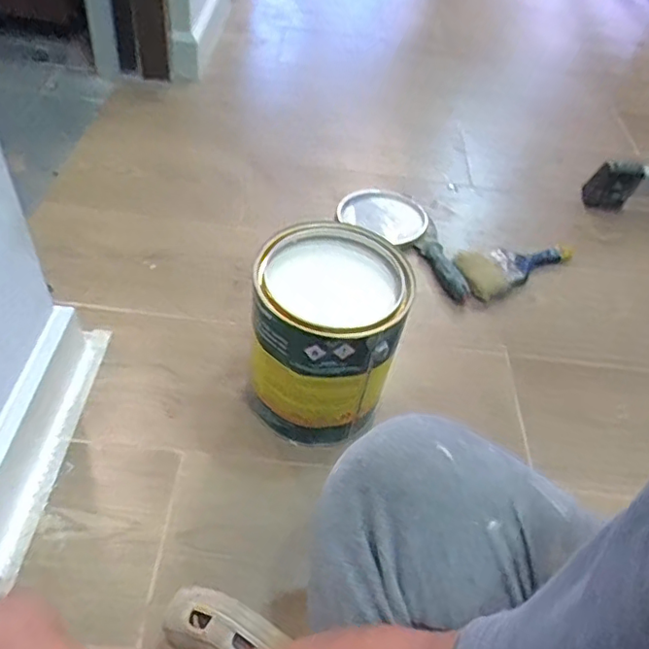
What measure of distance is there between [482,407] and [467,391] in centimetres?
2.9

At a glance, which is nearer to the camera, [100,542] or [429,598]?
[429,598]

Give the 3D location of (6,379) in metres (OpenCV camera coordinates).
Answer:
(-0.309, 0.053, 0.569)

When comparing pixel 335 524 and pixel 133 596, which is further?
pixel 133 596

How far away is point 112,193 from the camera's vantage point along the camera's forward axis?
978 mm

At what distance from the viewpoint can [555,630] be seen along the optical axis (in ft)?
0.779

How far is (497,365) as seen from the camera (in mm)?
808

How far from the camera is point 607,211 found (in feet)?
3.494

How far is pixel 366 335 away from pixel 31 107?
0.994 meters

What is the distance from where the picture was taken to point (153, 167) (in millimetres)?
1023

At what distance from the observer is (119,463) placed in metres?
0.652

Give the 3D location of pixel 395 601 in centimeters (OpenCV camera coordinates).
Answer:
(4.3, 16.8, 35.5)

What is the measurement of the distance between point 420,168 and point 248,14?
1062mm

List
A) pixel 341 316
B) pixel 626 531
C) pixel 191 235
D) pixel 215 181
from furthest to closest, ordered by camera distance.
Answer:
pixel 215 181 > pixel 191 235 > pixel 341 316 > pixel 626 531

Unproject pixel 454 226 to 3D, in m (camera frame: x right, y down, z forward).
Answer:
(0.225, -0.169, 1.017)

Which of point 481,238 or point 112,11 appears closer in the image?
point 481,238

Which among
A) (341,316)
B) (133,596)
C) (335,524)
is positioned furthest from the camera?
(341,316)

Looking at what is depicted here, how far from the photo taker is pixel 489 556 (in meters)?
0.344

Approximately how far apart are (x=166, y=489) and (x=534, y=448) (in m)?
0.445

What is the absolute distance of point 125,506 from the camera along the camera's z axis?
61.5 cm

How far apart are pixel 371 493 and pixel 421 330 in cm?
47.7

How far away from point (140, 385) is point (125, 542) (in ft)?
0.669

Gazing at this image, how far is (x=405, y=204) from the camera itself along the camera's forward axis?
1018 mm
